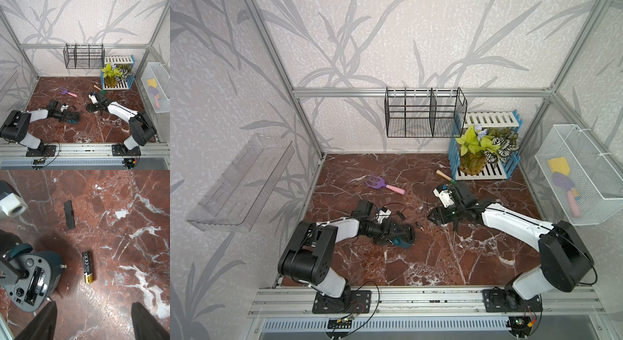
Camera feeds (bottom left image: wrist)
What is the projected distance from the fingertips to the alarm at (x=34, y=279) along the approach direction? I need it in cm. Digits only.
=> 6.8
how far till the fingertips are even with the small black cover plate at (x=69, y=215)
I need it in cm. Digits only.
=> 16.5
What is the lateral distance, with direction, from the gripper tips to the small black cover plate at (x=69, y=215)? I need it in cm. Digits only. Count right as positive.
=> -4.9
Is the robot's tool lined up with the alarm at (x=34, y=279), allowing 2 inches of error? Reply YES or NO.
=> NO
